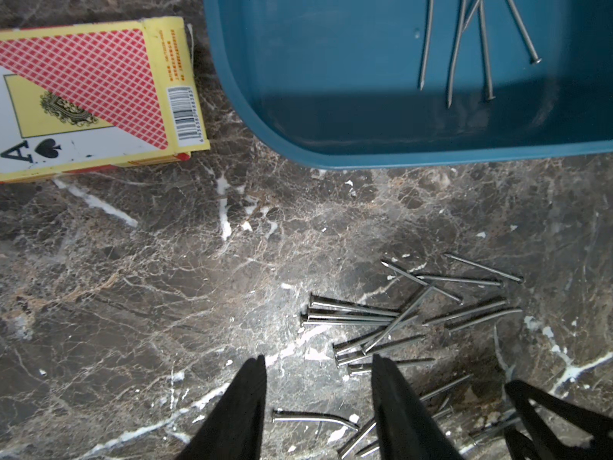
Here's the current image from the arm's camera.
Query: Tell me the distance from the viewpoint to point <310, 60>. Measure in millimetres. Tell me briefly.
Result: The estimated depth of point <310, 60> from the camera is 161 mm.
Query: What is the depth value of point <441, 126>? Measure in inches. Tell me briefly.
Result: The estimated depth of point <441, 126> from the camera is 6.9 in.
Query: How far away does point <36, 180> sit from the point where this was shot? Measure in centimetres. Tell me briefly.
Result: The z-distance from the camera to point <36, 180> is 15.5 cm.
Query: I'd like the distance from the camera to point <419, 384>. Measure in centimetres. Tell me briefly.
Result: From the lens, point <419, 384> is about 21.0 cm away.
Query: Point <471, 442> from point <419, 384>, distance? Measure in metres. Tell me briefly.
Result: Measured point to point, point <471, 442> and point <419, 384> are 0.080 m apart.
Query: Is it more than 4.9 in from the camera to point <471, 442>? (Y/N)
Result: Y
